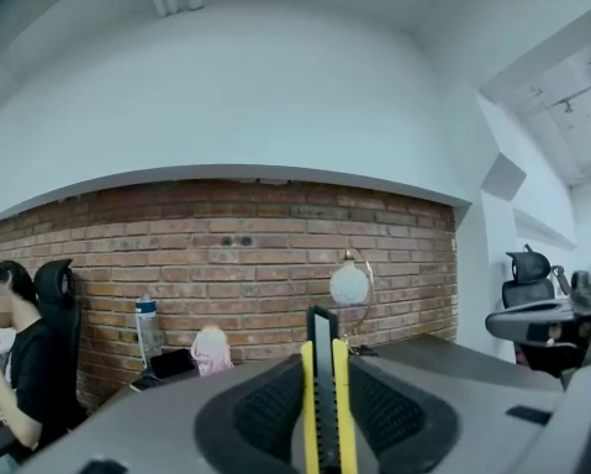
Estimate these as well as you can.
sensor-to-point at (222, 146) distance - 580 millimetres
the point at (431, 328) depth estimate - 689 millimetres
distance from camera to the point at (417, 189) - 686 millimetres
